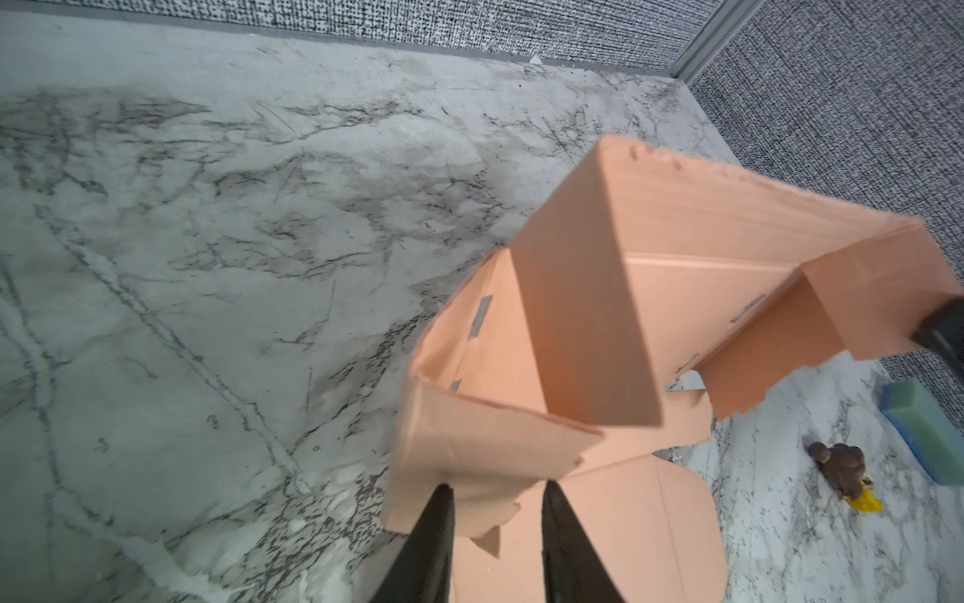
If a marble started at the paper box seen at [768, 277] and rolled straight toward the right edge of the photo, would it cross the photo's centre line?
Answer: no
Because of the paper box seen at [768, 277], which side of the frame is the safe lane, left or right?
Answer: left
